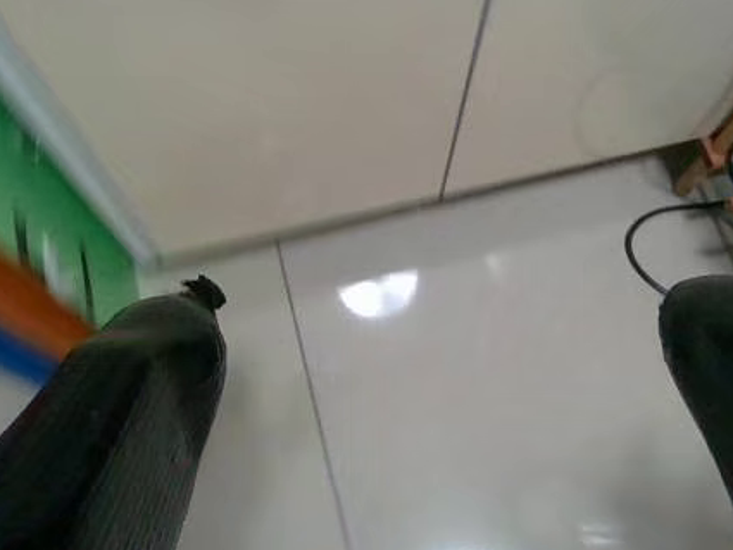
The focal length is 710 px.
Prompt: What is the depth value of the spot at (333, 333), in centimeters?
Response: Estimated at 78.3 cm.

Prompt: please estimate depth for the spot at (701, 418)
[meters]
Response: The spot at (701, 418) sits about 0.097 m away.

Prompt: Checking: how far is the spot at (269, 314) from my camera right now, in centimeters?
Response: Roughly 78.8 cm from the viewpoint.

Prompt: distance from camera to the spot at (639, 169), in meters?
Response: About 0.755 m from the camera.

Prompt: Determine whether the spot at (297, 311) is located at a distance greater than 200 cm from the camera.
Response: No

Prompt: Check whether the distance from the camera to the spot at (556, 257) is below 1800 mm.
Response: Yes

